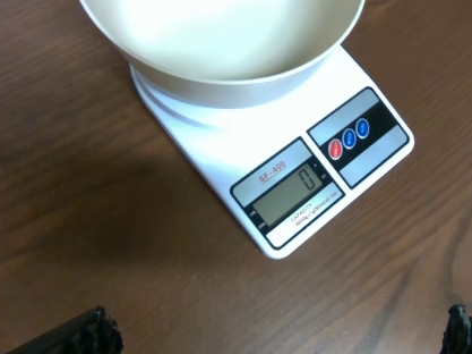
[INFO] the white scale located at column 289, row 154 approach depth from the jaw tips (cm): 19
